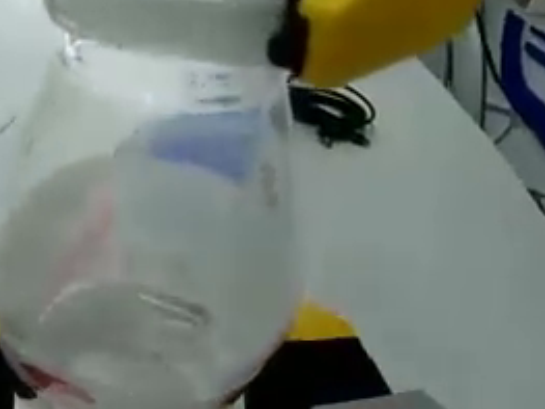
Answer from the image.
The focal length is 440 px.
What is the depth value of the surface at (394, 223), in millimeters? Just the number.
361

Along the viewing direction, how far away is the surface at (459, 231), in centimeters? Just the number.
37.7

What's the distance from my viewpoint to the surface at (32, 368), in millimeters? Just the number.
69

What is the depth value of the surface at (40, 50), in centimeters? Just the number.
45.8

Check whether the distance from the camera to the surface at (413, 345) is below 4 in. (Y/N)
N.

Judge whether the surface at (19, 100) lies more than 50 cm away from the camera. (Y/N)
N.

